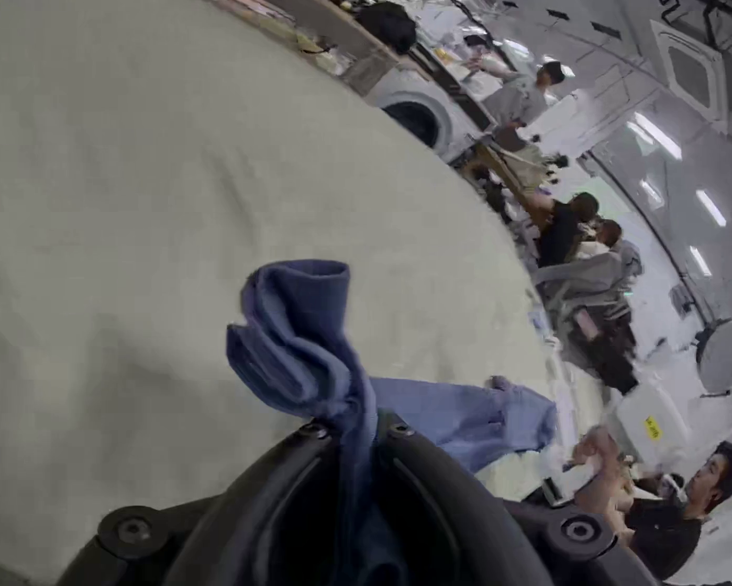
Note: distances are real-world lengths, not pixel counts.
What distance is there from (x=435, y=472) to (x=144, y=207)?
26.5cm

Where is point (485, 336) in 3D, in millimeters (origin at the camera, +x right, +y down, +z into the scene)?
(232, 86, 548)

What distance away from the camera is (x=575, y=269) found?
1333 millimetres

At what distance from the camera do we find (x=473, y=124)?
125.8 centimetres

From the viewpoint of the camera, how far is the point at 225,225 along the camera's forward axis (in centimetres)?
25.0

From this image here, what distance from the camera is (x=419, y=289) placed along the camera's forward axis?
44.4 cm

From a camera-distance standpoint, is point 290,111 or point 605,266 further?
point 605,266

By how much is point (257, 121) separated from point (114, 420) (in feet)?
1.30

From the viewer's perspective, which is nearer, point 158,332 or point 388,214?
point 158,332

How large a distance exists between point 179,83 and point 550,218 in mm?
1954

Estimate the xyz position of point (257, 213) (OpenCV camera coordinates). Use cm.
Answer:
(-11.1, -8.1, 28.4)

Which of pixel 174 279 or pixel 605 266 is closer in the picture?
pixel 174 279

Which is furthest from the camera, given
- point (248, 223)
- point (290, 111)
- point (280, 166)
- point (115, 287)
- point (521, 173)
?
point (521, 173)

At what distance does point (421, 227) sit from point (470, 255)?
0.681 feet

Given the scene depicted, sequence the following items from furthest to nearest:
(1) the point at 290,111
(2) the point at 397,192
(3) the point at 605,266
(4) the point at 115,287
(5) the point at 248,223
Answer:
(3) the point at 605,266
(2) the point at 397,192
(1) the point at 290,111
(5) the point at 248,223
(4) the point at 115,287

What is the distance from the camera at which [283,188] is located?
33.1 centimetres

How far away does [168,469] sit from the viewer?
137 mm

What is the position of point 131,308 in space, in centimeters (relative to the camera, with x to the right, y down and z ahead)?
(-15.9, 1.2, 16.2)

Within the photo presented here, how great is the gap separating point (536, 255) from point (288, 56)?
4.775ft

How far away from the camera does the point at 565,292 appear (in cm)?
144.3

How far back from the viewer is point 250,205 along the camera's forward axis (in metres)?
0.28

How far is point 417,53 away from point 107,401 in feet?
4.65

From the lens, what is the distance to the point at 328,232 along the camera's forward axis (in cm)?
35.4
